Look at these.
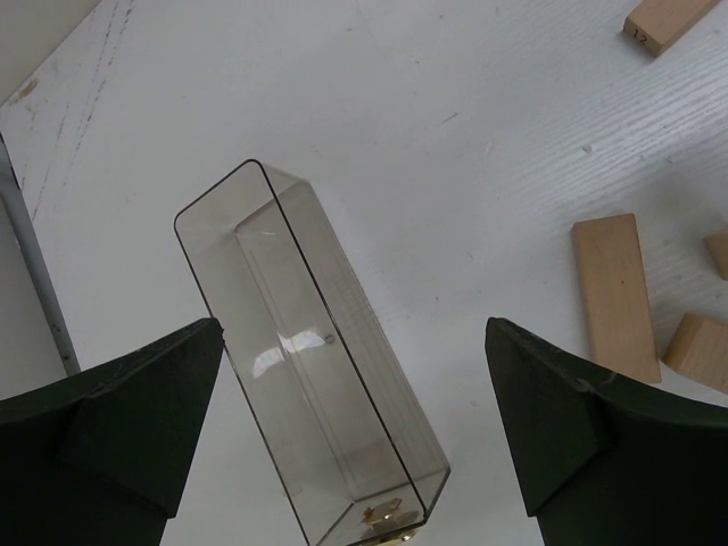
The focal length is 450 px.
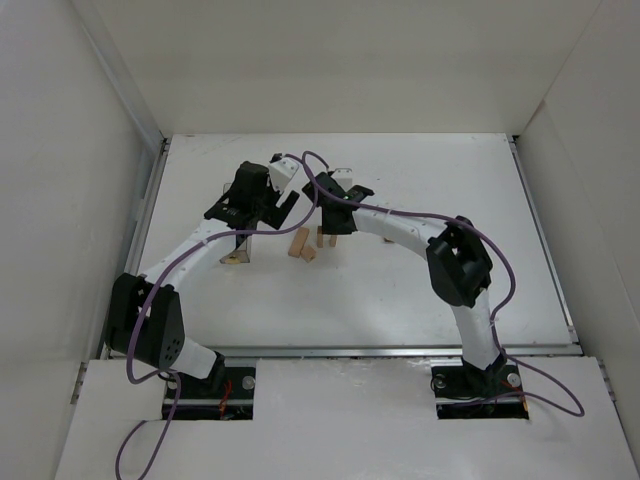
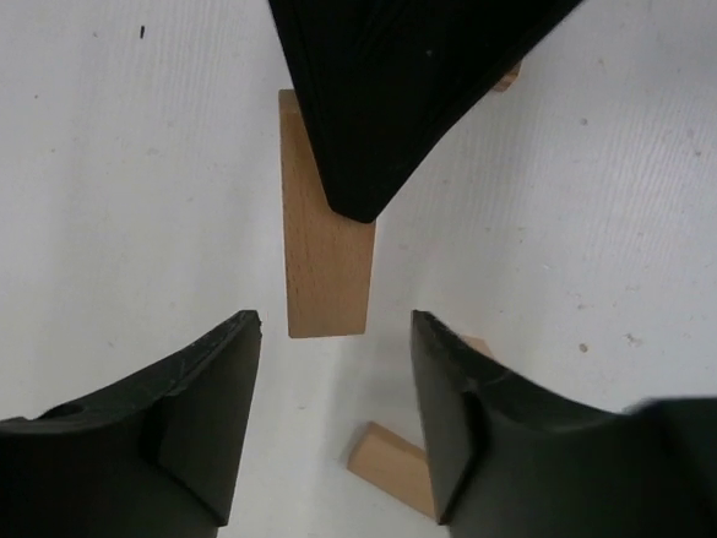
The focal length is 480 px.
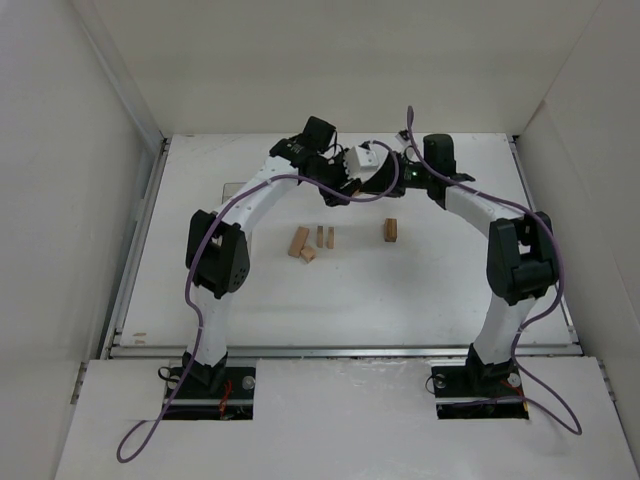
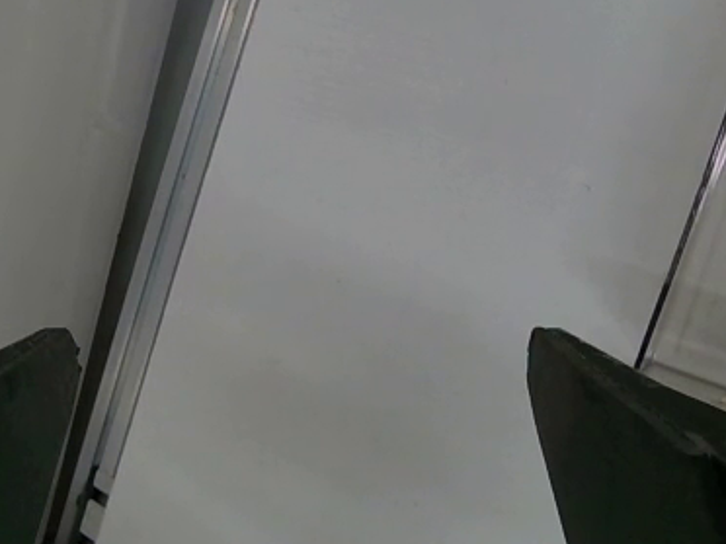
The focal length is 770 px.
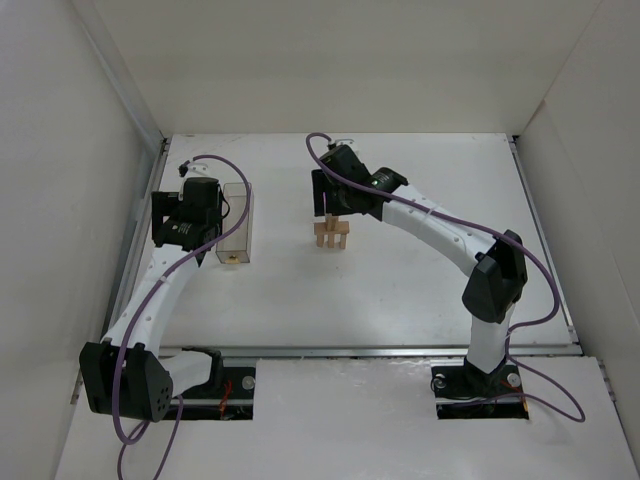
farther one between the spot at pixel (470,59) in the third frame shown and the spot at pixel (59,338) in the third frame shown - the spot at pixel (59,338) in the third frame shown
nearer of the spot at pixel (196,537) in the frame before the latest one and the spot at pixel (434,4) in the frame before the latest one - the spot at pixel (434,4) in the frame before the latest one
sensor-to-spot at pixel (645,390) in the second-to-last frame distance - 10.7 cm
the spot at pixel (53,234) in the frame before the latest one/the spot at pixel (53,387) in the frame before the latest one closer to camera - the spot at pixel (53,387) in the frame before the latest one
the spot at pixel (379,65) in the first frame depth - 29.7 cm
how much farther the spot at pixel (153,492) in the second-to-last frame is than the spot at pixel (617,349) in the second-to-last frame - 9.4 cm
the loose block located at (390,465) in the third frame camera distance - 28.7 cm
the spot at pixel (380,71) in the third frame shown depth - 9.2 cm
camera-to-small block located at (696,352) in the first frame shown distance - 20.7 cm
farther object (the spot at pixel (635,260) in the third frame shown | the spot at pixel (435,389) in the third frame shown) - the spot at pixel (635,260) in the third frame shown
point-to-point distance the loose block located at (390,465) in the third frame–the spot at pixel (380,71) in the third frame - 25.0 cm
